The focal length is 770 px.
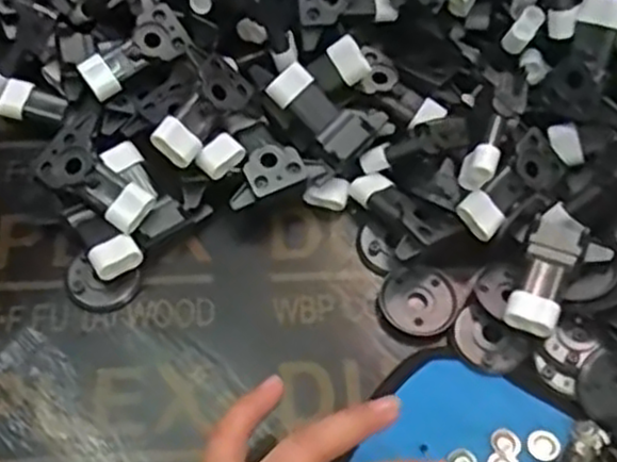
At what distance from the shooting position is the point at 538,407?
39.9 cm

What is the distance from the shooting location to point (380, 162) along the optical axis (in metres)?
0.457

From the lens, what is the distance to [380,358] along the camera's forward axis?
0.414m

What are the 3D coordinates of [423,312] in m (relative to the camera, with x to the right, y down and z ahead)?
(0.064, 0.045, 0.425)

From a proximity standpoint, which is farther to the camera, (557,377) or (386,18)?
(386,18)

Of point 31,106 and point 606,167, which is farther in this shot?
point 31,106

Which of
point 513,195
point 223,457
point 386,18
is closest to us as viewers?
point 223,457

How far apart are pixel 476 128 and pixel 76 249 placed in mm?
235

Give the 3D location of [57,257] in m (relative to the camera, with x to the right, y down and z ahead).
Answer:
(-0.144, 0.015, 0.434)

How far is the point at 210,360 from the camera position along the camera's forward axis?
40.8 cm

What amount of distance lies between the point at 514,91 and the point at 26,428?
0.315 m

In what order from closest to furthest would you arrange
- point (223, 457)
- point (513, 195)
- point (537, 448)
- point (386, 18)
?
point (223, 457) → point (537, 448) → point (513, 195) → point (386, 18)

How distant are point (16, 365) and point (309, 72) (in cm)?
23.3

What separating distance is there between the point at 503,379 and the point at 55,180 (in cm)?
26.3

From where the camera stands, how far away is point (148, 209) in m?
0.418

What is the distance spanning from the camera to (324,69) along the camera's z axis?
45.6 centimetres

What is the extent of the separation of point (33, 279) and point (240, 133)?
14.6 centimetres

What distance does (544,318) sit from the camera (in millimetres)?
397

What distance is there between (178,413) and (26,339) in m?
0.095

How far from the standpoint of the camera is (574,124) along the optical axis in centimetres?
43.6

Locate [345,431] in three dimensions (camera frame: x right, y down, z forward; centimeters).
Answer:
(1.6, 8.5, 32.3)

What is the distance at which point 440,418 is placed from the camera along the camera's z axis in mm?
394

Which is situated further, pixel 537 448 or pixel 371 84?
pixel 371 84
